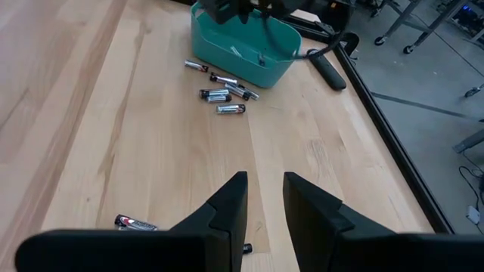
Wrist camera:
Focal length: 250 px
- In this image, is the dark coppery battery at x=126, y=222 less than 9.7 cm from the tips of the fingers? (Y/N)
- N
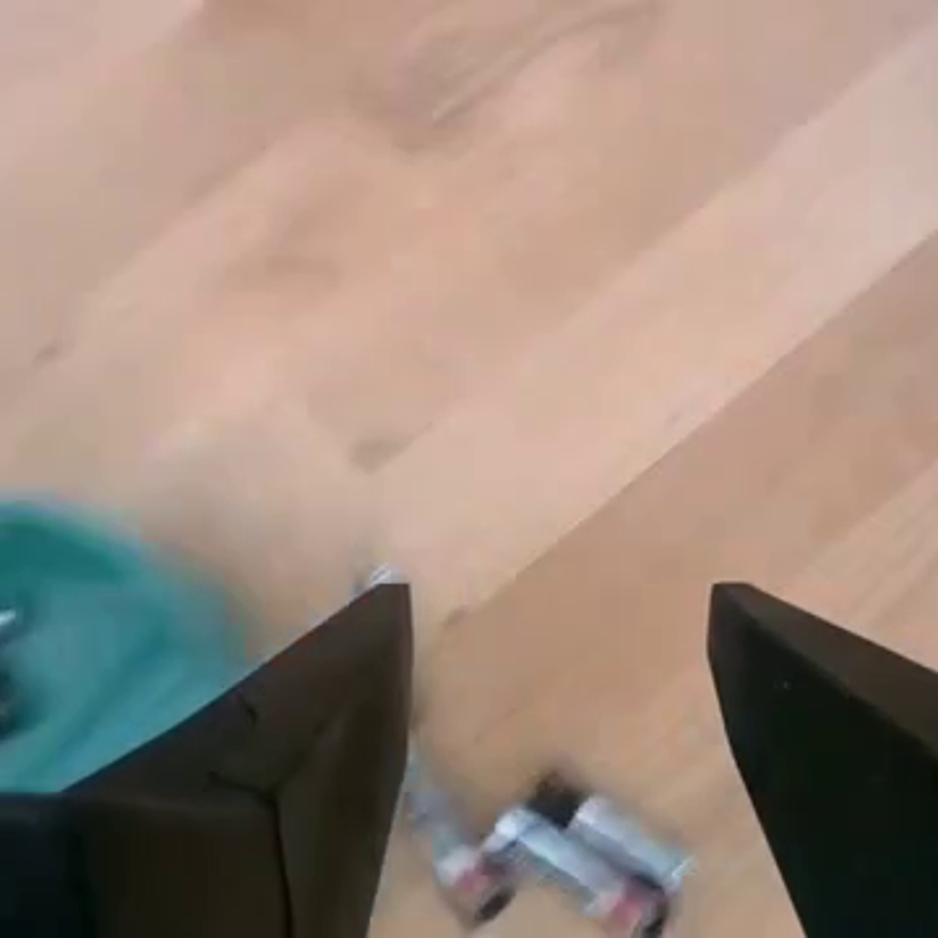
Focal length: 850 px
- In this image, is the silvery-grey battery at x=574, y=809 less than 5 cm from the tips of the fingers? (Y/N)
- N
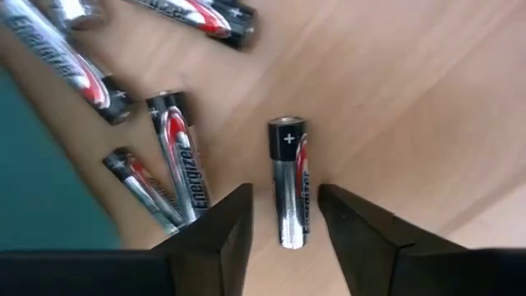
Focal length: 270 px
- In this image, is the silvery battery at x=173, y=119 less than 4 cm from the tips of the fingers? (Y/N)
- N
